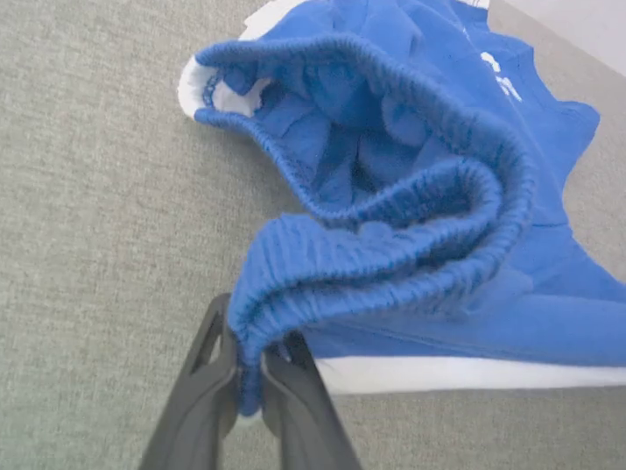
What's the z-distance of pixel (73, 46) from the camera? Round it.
The depth is 7 inches.

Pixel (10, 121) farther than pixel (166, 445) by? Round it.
Pixel (10, 121) sits 3 inches further back.

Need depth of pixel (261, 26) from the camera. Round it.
The camera is 8 inches from pixel (261, 26).

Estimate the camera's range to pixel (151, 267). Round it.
Looks like 6 inches.

